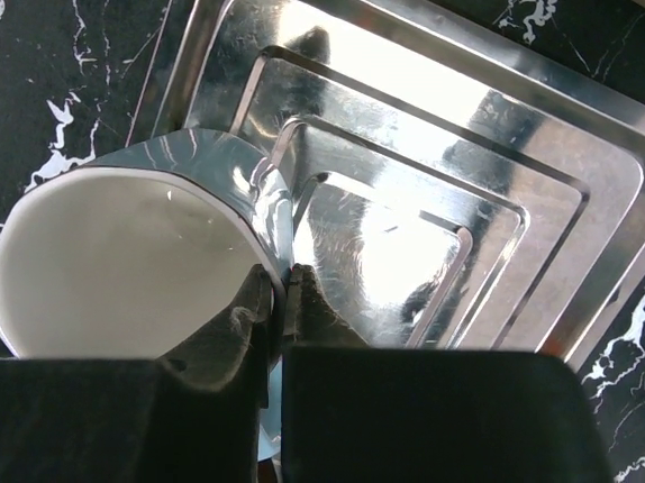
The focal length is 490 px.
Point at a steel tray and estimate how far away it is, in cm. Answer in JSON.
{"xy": [494, 184], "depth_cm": 23.9}
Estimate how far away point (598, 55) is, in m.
0.220
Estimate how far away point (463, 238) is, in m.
0.248
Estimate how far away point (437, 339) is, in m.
0.267
